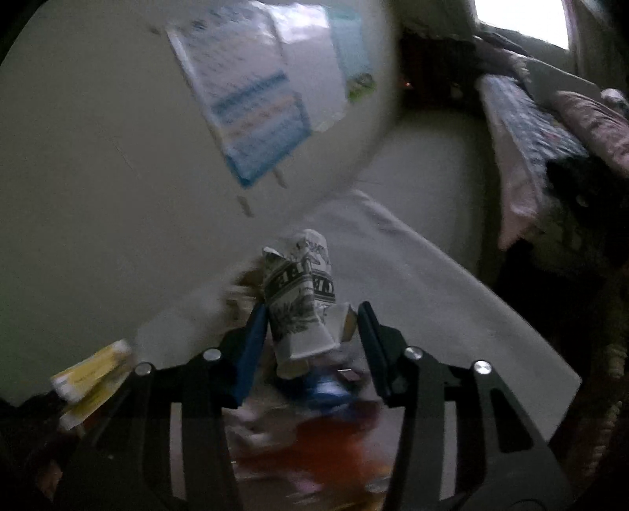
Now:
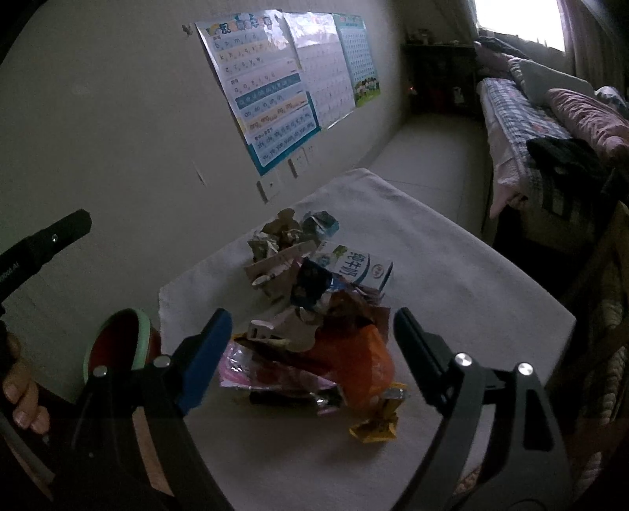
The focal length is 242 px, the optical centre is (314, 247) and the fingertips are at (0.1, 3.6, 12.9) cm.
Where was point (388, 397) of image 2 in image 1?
[371, 490]
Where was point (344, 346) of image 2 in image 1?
[328, 445]
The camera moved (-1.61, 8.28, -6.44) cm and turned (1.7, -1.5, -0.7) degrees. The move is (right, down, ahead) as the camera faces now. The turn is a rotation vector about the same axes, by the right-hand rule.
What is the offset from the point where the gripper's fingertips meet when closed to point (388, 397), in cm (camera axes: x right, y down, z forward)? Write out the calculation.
Match in image 1: (371, 490)
Lens distortion: too large to triangulate
Estimated depth: about 19.7 cm
Right of the camera: about 7.3 cm
Down from the camera: about 14.8 cm
Offset = (right, down, depth) - fingertips = (7.3, 14.8, 19.7) - (0.1, 3.6, 12.9) = (7.2, 11.2, 6.8) cm
Between the fingers? no
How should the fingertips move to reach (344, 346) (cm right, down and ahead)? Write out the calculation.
Match in image 1: (328, 445)
Lens distortion: too large to triangulate
Estimated depth: about 21.9 cm
Right of the camera: about 3.0 cm
Down from the camera: about 9.5 cm
Offset = (right, down, depth) - fingertips = (3.0, 9.5, 21.9) - (0.1, 3.6, 12.9) = (2.9, 5.9, 9.0) cm
Between the fingers? no
